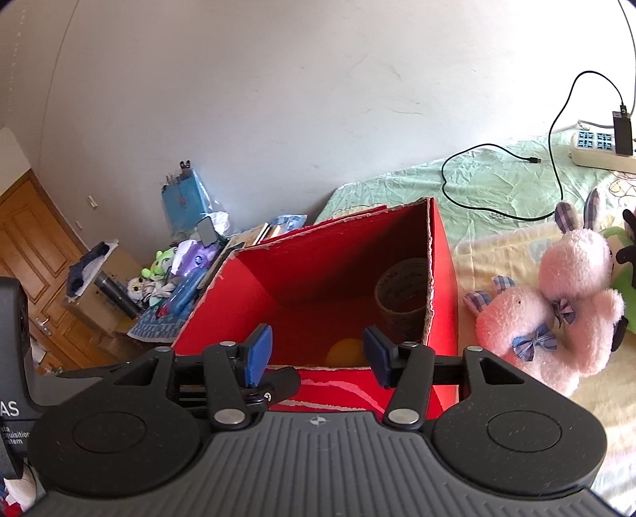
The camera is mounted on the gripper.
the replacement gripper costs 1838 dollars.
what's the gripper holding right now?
nothing, it looks empty
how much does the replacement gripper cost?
it costs 1838 dollars.
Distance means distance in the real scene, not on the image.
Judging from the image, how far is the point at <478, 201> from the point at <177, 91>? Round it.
Estimated: 0.86 metres.
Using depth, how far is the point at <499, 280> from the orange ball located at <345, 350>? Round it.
It's about 0.19 metres.
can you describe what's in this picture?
a black gripper with blue-tipped fingers is in front of an open red box, with pink bunny plushies on the right, a power strip and cable behind, and a cluttered pile of stuff and a door on the left.
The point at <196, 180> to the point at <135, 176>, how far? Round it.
roughly 0.43 metres
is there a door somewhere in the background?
yes, there's a brown door on the left side.
